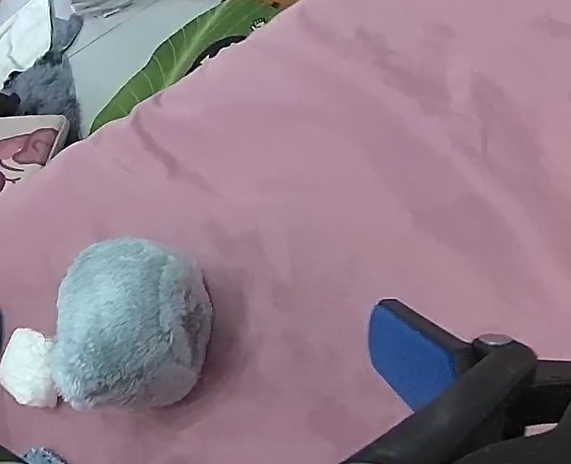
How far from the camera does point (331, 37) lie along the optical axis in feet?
1.142

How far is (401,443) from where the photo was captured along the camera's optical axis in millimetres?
69

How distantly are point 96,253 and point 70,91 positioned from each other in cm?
104.4

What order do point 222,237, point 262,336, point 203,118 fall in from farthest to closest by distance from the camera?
point 203,118, point 222,237, point 262,336

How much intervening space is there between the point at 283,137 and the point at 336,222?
66mm

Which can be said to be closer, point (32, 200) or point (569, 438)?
point (569, 438)

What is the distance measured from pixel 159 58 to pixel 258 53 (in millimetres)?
824

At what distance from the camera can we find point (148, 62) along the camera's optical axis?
1142 millimetres

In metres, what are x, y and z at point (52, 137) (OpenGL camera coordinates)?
(-0.435, 0.173, -1.067)

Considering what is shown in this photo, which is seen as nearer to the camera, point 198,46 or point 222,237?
point 222,237

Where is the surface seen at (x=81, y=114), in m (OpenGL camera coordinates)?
(-0.412, 0.238, -1.167)

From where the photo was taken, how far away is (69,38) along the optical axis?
1309mm

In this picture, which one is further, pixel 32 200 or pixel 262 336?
pixel 32 200

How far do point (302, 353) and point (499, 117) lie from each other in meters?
0.145

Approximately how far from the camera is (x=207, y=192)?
345 millimetres

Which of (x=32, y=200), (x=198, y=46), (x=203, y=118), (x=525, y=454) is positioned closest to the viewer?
(x=525, y=454)

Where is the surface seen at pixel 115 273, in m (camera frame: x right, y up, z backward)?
(-0.076, -0.019, -0.265)

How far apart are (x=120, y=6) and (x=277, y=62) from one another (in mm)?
1046

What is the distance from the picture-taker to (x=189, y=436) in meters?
0.284

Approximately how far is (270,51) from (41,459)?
0.282 meters

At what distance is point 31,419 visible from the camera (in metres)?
0.331

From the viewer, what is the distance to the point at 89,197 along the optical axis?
1.279 ft

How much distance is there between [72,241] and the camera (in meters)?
0.379
